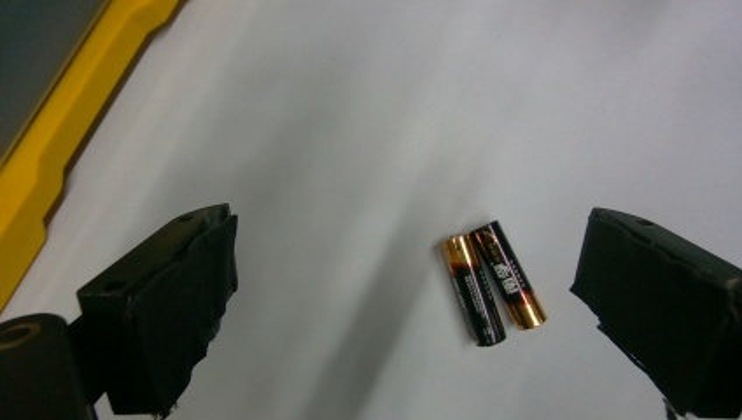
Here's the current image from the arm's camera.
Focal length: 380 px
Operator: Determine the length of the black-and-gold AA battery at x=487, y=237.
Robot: Around 4.8 centimeters.
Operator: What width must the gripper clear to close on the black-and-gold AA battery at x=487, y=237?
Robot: Around 1.3 centimeters.
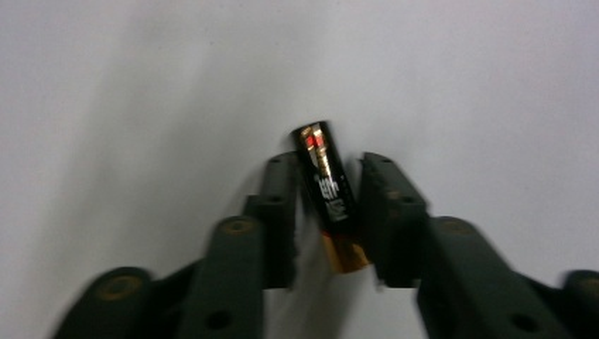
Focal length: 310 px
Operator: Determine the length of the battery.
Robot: Around 4.7 centimeters.
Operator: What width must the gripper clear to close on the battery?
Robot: Around 1.2 centimeters.
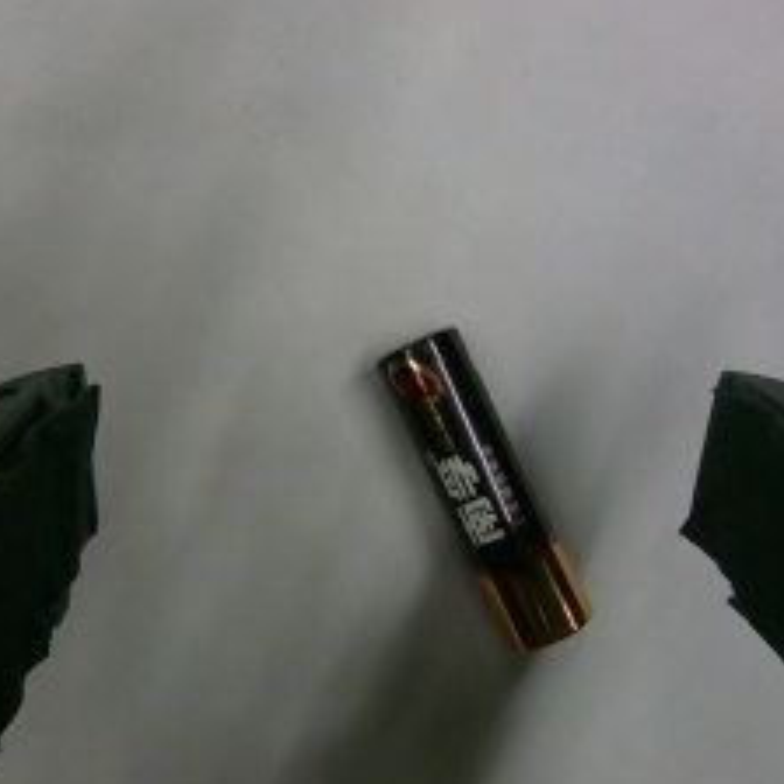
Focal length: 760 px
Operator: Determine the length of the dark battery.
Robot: Around 4.8 centimeters.
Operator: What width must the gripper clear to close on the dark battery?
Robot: Around 1.2 centimeters.
